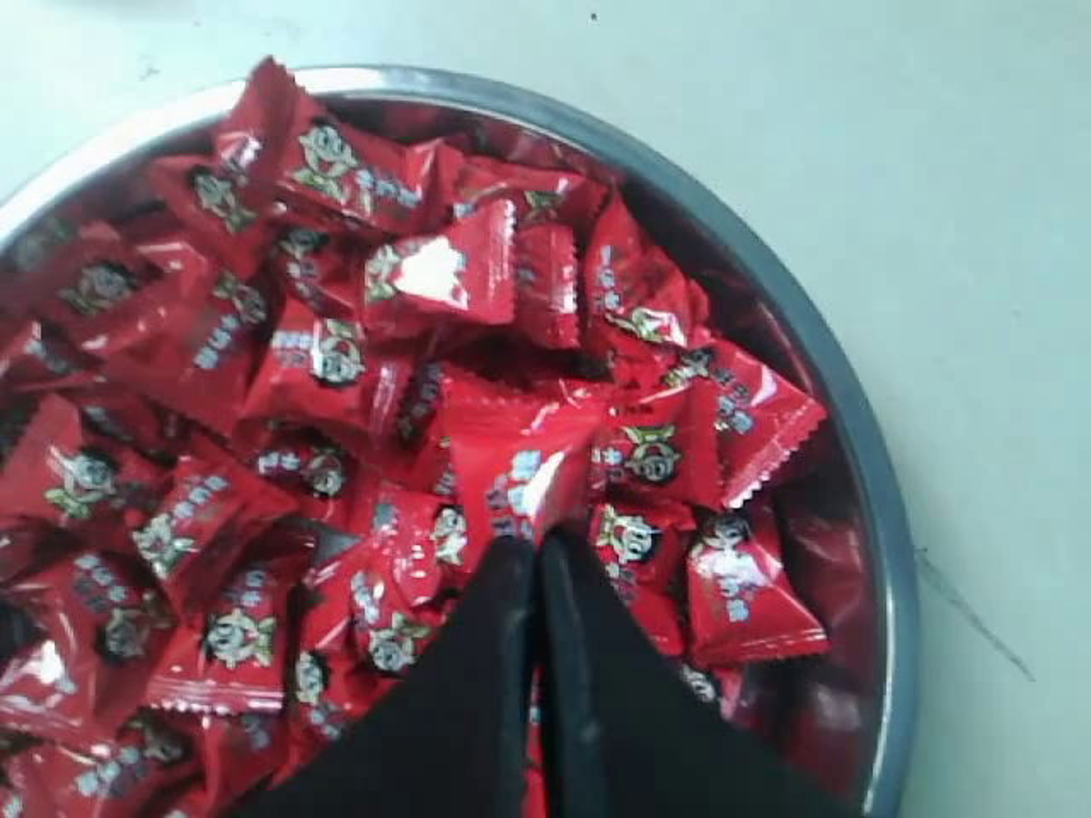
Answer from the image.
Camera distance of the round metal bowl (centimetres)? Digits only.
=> 17.8
